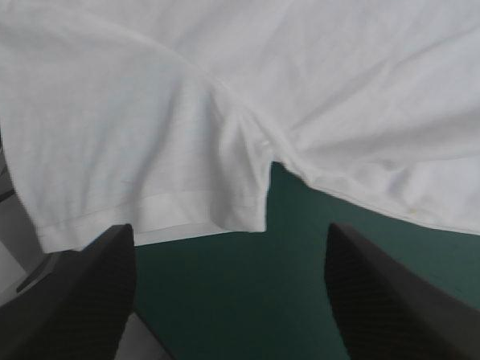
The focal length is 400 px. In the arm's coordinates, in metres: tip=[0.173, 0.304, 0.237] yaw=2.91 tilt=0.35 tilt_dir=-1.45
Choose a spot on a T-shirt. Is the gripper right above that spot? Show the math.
T-shirt: at (151, 92)
Where the gripper would land: (250, 192)
Error right in the image: about -0.071 m
Error up in the image: about 0.065 m
Image right, in the arm's axes = (cos(yaw), sin(yaw)) = (cos(2.91), sin(2.91)) = (-0.973, 0.230)
Image up, in the arm's axes = (-sin(yaw), cos(yaw)) = (-0.230, -0.973)
Move = error right * image right + error up * image up = -0.071 * (-0.973, 0.230) + 0.065 * (-0.230, -0.973) = (0.054, -0.080) m
New position = tip + move = (0.173, 0.304) + (0.054, -0.080) = (0.227, 0.224) m
Length of the move = sqrt(0.054^2 + (-0.080)^2) = 0.097 m
Lined up (within 0.02 m)? 0.097 >= 0.02, so no
